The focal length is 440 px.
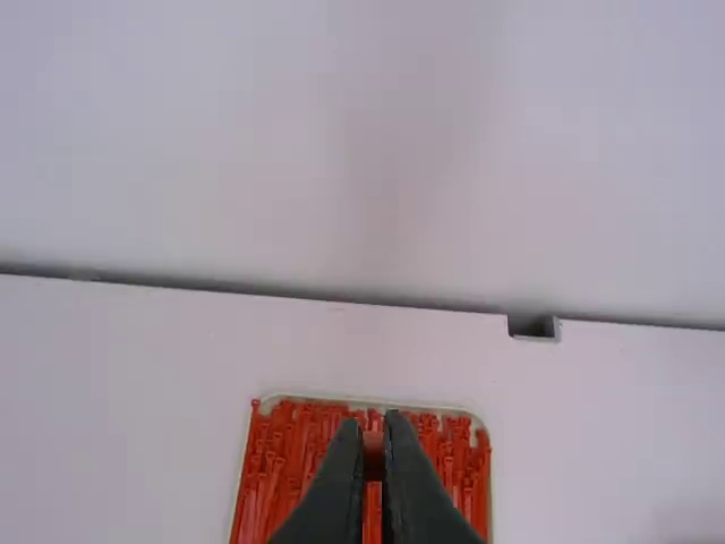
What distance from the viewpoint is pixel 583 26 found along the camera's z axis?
244 mm

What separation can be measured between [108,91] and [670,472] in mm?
649

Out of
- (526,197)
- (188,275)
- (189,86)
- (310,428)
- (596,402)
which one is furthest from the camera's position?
(188,275)

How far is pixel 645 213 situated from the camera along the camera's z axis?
1.282ft

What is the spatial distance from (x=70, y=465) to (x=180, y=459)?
11.2 centimetres

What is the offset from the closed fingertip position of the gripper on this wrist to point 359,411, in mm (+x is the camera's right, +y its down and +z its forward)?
(-14, 116, 395)

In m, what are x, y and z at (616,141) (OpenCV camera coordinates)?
(0.178, -0.098, 0.319)

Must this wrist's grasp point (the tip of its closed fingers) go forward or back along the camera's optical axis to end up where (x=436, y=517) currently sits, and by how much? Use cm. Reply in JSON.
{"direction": "back", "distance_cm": 3.9}

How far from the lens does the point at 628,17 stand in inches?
9.39

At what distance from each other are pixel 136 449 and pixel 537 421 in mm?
443

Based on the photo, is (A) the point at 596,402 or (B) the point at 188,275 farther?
(B) the point at 188,275

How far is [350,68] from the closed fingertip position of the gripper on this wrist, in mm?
247

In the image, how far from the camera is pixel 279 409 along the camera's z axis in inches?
19.17

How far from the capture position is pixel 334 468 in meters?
0.07

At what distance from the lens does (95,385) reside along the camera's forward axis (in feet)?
1.62

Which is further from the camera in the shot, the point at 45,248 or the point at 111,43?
the point at 45,248

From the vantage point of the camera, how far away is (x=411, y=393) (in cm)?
51.1

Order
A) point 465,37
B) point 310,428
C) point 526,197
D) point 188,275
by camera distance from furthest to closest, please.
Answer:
1. point 188,275
2. point 310,428
3. point 526,197
4. point 465,37

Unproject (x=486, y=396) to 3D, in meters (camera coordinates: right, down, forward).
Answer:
(0.133, 0.140, 0.515)

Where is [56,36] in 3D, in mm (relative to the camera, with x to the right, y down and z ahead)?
(-194, -147, 270)

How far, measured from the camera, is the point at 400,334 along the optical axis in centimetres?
54.2

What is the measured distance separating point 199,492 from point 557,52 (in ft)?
1.63

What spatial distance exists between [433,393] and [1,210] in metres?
0.50

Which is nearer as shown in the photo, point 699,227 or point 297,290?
point 699,227

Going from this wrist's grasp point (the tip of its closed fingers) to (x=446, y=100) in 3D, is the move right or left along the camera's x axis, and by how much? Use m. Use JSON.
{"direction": "right", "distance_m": 0.050}

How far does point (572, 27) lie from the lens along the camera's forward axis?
245mm

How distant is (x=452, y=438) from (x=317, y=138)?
34.3 centimetres
